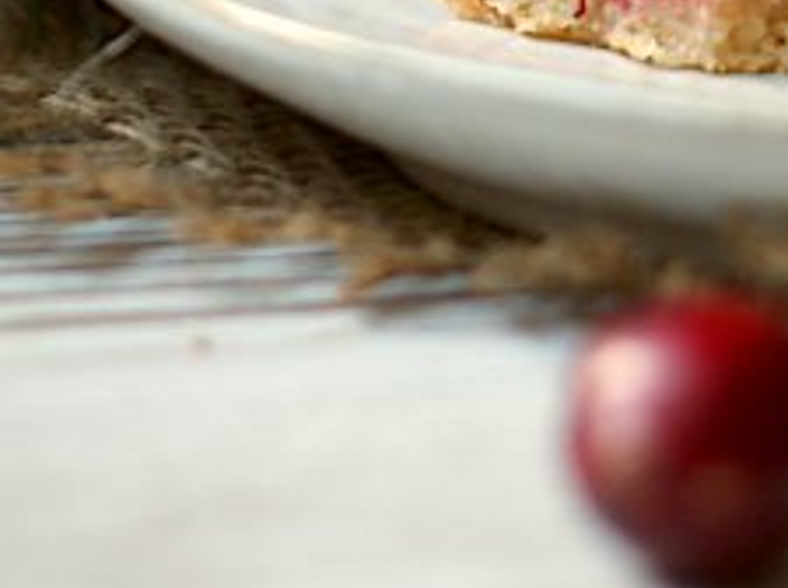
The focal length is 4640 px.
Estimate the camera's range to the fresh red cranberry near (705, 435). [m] 0.301 meters from the camera.
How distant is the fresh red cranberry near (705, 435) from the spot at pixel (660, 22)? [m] The distance is about 0.070 meters.
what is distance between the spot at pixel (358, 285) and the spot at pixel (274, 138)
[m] Somewhere around 0.026 meters.
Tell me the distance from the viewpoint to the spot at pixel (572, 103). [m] It's 0.325 meters away.
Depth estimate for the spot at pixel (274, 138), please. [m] 0.359 meters from the camera.
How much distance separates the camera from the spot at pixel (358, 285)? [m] 0.336 meters or so.
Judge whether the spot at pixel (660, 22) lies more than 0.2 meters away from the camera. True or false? True.
